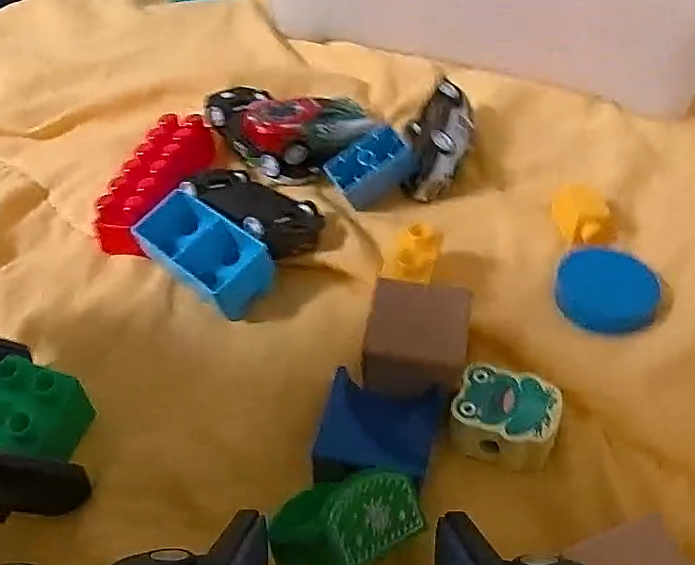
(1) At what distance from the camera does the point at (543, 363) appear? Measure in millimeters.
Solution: The camera is 217 millimeters from the point at (543, 363).
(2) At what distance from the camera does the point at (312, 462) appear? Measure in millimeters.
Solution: The camera is 199 millimeters from the point at (312, 462).
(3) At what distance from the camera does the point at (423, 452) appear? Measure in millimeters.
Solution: The camera is 194 millimeters from the point at (423, 452).
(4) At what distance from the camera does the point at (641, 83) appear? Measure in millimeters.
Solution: The camera is 320 millimeters from the point at (641, 83).
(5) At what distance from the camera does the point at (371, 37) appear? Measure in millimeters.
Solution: The camera is 369 millimeters from the point at (371, 37).
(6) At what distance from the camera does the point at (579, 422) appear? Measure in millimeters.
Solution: The camera is 200 millimeters from the point at (579, 422).
